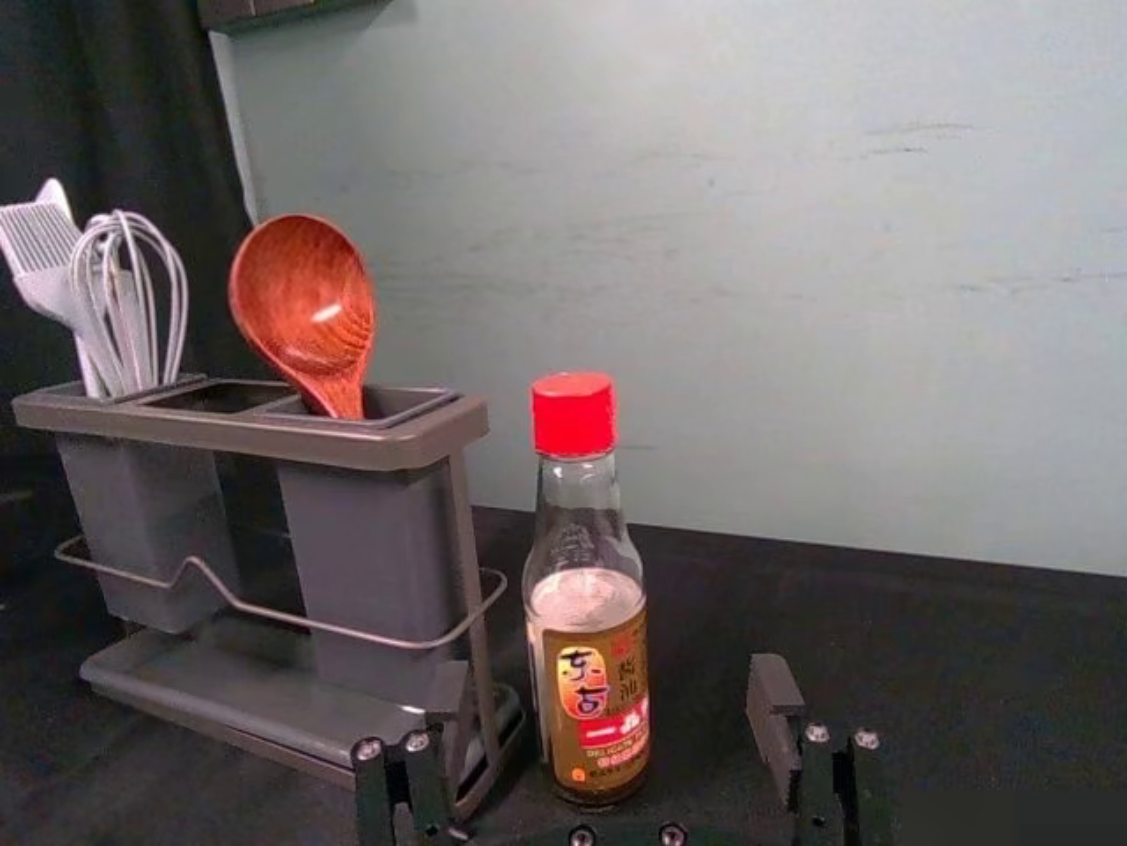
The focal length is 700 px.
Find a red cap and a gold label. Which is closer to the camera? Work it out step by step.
Red cap: pixel (573, 404), depth ≈ 23.0 cm
Gold label: pixel (596, 674), depth ≈ 25.3 cm
Comparison: 23.0 < 25.3
Answer: red cap
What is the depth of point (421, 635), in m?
0.266
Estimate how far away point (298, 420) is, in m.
0.250
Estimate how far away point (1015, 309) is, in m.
0.650
